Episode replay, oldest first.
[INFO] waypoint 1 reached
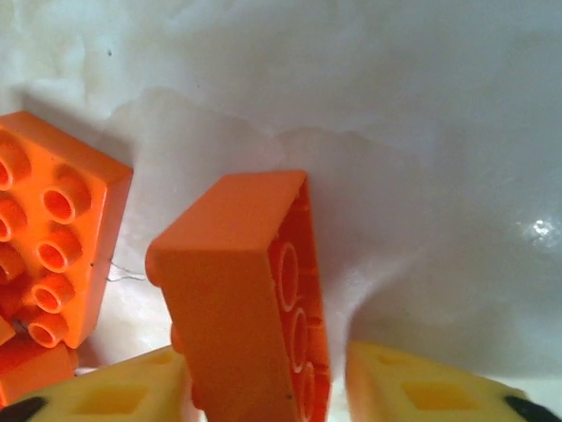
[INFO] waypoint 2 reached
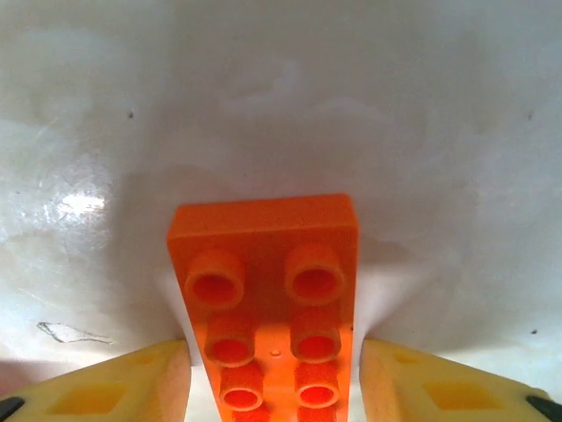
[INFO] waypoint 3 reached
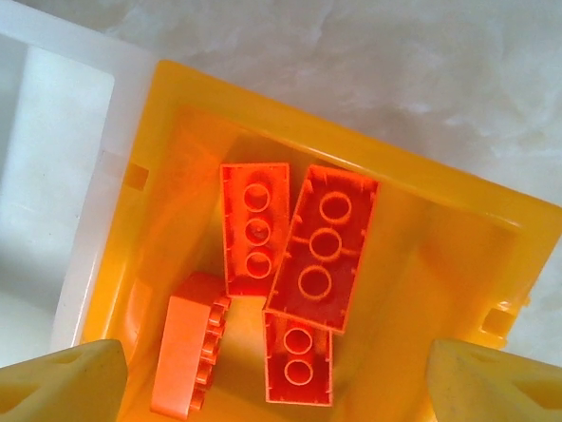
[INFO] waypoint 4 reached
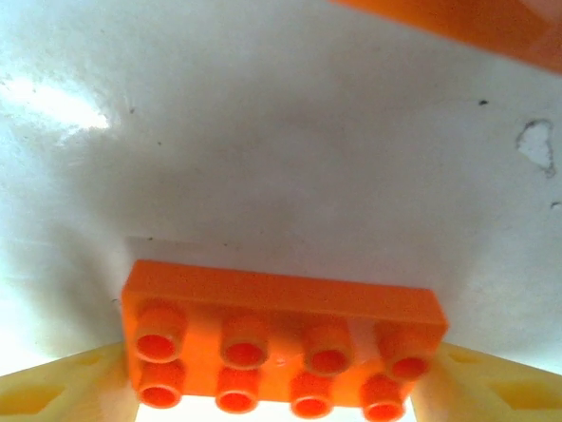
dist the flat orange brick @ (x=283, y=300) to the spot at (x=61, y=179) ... 2 in
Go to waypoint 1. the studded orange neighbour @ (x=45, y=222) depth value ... 4 in
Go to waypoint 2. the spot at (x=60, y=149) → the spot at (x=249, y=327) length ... 2 in
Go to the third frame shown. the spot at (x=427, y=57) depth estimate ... 7 in
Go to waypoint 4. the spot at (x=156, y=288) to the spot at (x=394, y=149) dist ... 2 in
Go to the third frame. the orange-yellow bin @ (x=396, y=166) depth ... 4 in
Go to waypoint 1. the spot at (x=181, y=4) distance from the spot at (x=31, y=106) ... 2 in
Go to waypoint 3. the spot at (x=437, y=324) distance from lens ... 5 in
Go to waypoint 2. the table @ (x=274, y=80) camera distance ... 2 in
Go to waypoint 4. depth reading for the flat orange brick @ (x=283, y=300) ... 3 in
